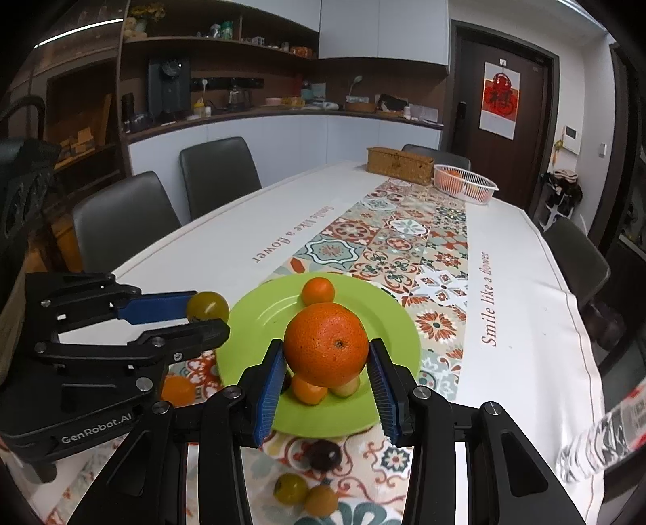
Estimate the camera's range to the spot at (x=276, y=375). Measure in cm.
9.5

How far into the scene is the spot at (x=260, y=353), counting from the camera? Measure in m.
0.257

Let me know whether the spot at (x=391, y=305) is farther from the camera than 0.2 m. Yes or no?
yes

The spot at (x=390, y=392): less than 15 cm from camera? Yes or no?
yes

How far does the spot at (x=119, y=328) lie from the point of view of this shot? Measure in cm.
26.4

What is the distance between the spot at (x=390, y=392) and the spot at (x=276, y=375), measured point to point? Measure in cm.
4.6

